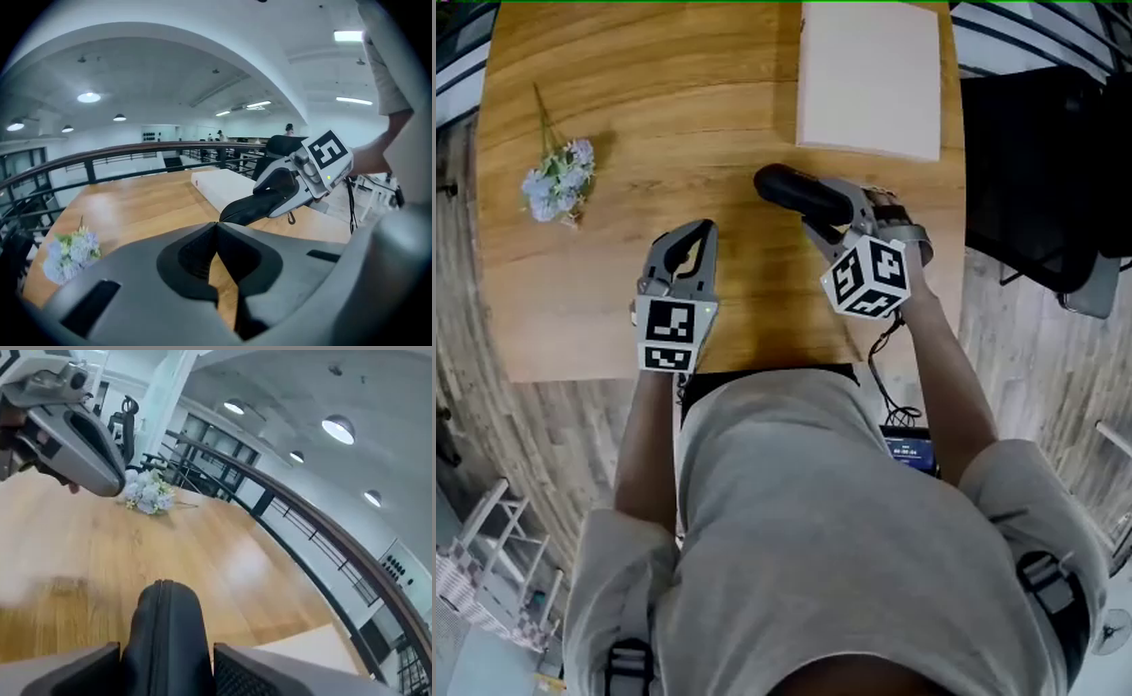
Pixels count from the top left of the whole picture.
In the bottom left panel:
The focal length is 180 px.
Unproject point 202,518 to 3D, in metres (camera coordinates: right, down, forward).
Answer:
(-0.043, -0.014, 0.592)

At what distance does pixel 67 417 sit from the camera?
11.4cm

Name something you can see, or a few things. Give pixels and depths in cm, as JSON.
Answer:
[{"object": "case", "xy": [164, 662], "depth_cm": 7.9}]

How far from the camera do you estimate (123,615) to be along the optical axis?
184 mm

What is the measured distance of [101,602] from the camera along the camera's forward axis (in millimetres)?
179

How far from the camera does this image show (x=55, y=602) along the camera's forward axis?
0.461 ft

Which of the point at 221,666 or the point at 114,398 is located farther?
the point at 114,398

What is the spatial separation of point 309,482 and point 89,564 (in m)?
6.54

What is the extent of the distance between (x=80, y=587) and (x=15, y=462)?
0.17 m

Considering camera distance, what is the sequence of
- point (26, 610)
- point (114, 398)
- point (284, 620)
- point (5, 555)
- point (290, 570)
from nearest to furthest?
point (26, 610) < point (5, 555) < point (284, 620) < point (290, 570) < point (114, 398)

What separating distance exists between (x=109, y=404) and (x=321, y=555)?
6909 millimetres

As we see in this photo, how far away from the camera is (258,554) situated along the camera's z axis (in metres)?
0.59

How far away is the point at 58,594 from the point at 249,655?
0.23 m

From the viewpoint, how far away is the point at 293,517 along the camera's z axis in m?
6.07

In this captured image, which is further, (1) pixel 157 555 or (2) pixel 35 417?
(1) pixel 157 555

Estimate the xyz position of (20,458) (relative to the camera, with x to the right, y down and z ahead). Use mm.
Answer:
(-159, -68, 92)

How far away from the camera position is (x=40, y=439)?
0.09 metres

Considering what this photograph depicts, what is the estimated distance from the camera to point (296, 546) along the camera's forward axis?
18.990 feet
